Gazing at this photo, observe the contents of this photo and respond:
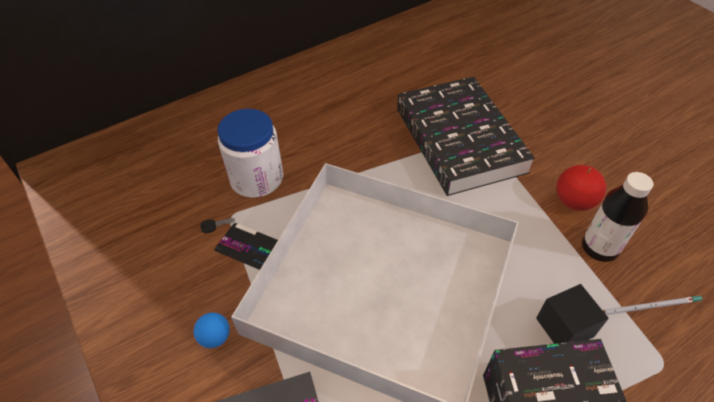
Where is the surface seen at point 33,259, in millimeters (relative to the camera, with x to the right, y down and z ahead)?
(-1122, 203, 1871)

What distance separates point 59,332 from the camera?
170.0cm

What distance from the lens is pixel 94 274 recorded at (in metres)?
0.742

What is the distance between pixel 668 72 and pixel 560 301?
60.3cm

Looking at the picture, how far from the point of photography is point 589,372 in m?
0.573

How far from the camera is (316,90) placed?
0.982 meters

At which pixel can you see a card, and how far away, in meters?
(246, 246), 0.768 meters

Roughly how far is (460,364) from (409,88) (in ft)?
1.709

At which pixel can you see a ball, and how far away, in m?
[211, 330], 0.645 m

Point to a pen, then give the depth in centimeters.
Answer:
(653, 305), 69.8 centimeters

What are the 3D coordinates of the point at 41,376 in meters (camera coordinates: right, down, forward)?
(-0.942, 0.524, 1.611)

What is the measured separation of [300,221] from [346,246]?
0.075 metres

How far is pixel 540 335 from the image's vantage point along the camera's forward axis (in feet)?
2.232

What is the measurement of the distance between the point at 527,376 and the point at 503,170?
0.346 metres

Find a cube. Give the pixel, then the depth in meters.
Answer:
(571,316), 0.640 meters

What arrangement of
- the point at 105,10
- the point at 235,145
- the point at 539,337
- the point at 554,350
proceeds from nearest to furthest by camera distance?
the point at 554,350, the point at 539,337, the point at 235,145, the point at 105,10

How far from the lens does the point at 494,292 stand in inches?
28.18

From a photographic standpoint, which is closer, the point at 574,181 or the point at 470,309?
the point at 470,309

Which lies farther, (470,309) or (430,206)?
(430,206)

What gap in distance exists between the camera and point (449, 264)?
744 millimetres

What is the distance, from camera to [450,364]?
655 millimetres
